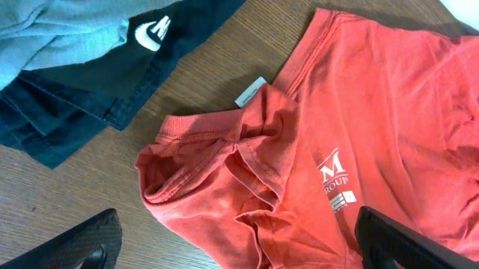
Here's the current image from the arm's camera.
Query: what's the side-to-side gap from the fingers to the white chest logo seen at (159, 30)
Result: Looks like 49 millimetres left.
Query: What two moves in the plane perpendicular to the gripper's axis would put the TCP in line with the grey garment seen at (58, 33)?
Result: In the gripper frame, pointing the fingers straight at the grey garment seen at (58, 33) calls for a shift of 85 millimetres left and 65 millimetres up.
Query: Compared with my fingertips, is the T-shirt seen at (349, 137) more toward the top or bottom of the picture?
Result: The T-shirt seen at (349, 137) is nearer the top of the picture than the fingertips.
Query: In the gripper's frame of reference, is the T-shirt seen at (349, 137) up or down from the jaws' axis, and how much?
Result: The up/down move of the end effector in its own frame that lines it up with the T-shirt seen at (349, 137) is 42 millimetres down.
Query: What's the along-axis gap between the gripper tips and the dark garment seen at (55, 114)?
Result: The dark garment seen at (55, 114): 74 millimetres.
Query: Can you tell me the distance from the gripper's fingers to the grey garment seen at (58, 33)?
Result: Around 119 millimetres, I'd say.
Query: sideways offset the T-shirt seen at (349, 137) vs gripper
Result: 115 millimetres right to line up with the T-shirt seen at (349, 137).
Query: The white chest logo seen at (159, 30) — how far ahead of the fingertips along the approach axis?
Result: The white chest logo seen at (159, 30) is 92 millimetres ahead.
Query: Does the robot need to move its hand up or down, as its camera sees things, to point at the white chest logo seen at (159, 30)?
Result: It's up.
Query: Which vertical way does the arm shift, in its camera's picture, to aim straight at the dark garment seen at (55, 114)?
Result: The answer is up.
